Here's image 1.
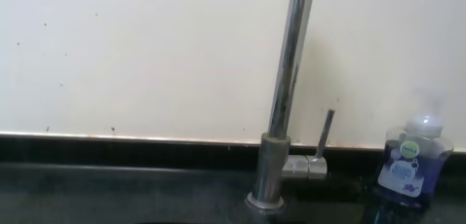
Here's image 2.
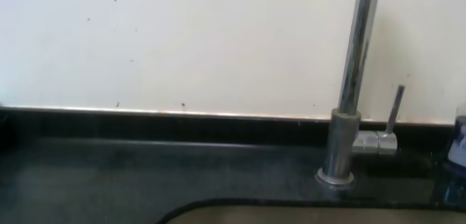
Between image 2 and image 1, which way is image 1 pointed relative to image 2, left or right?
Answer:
Right.
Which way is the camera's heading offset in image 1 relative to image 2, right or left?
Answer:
Right.
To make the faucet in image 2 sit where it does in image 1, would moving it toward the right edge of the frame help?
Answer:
No.
